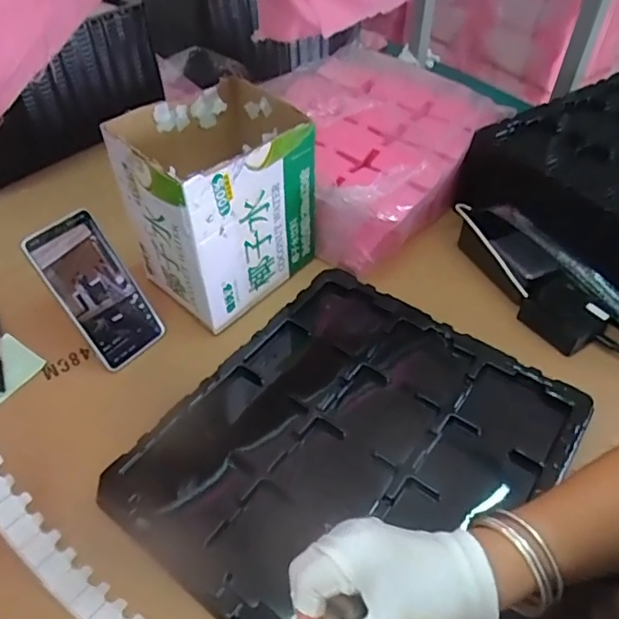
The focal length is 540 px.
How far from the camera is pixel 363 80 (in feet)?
2.89

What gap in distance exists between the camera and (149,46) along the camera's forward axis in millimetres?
881

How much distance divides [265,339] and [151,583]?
0.26m

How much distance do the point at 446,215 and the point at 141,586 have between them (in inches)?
23.52

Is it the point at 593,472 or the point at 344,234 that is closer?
the point at 593,472

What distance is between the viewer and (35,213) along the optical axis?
34.53 inches

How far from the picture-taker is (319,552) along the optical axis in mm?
334

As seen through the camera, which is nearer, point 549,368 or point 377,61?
point 549,368

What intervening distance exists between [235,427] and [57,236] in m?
0.39

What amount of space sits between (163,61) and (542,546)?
3.704ft

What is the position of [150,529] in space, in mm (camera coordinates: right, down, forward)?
(-138, 190, 471)

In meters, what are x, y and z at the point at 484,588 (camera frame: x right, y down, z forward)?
(0.103, 0.163, 0.318)

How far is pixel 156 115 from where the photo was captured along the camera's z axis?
0.59 m

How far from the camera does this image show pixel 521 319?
25.46 inches

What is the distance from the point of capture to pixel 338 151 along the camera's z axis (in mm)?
732

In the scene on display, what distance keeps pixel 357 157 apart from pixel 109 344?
410 millimetres

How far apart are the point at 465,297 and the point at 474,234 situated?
3.28 inches

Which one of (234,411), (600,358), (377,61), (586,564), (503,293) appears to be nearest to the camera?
(586,564)

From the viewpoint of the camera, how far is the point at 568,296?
633mm

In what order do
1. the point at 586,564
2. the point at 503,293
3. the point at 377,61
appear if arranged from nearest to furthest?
the point at 586,564 < the point at 503,293 < the point at 377,61

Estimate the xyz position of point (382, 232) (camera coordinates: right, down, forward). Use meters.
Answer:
(0.088, -0.093, 0.648)

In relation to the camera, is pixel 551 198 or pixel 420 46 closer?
pixel 551 198

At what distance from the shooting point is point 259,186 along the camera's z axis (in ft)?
1.85
